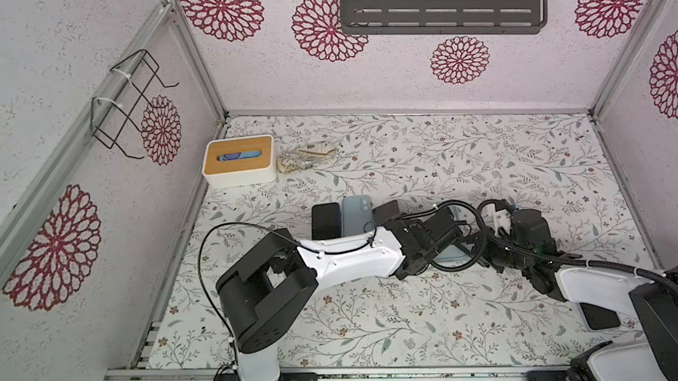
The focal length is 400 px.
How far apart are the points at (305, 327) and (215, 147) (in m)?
0.539
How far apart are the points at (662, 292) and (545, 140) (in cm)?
74.0
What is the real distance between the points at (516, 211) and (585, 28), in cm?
60.9
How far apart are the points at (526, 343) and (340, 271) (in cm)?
51.1
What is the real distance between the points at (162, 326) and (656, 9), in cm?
136.0
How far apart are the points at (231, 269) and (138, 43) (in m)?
0.629
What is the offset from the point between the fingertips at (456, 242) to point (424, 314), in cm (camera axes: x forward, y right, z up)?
-4.2, -7.6, -14.5
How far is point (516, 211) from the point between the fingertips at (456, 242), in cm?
18.9
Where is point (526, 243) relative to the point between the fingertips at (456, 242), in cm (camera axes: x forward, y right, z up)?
-16.3, 10.3, 3.7
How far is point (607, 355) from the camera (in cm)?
61.7
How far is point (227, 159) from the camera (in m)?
1.068
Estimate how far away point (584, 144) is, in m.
1.164
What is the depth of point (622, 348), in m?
0.592
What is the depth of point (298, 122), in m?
1.213
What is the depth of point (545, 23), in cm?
91.6
